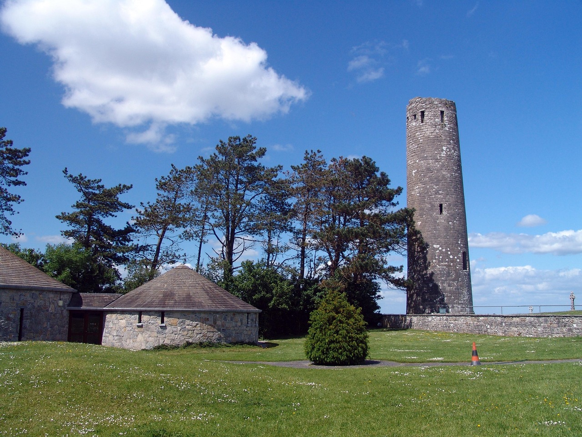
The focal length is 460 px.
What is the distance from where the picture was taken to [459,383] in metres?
11.9

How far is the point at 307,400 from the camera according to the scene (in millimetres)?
10523

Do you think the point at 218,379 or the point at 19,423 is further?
the point at 218,379

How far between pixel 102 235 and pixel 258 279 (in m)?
17.8

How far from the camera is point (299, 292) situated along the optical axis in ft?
127

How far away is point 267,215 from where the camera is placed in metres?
41.1

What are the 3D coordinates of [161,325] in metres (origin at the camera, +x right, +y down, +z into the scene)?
(-6.73, 5.57, 23.98)

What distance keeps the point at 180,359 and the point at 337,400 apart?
8660 mm

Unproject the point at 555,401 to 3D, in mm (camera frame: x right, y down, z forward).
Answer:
(5558, 3847, 9695)

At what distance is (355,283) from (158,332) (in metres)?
18.9

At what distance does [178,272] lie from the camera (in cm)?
2792

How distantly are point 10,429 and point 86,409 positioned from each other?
4.89 ft

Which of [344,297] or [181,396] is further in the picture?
[344,297]

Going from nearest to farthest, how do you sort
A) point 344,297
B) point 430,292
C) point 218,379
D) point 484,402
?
point 484,402 → point 218,379 → point 344,297 → point 430,292

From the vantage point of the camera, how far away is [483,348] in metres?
21.9

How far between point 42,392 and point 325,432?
21.0 ft

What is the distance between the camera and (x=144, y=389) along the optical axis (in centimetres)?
1080

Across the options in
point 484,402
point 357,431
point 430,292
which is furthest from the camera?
point 430,292

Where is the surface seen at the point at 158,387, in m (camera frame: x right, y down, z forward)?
(-3.19, 4.04, 11.07)

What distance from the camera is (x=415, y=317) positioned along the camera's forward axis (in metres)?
35.4

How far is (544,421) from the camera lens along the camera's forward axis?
8.45m

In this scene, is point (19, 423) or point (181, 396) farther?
point (181, 396)

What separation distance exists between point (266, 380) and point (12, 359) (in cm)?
742
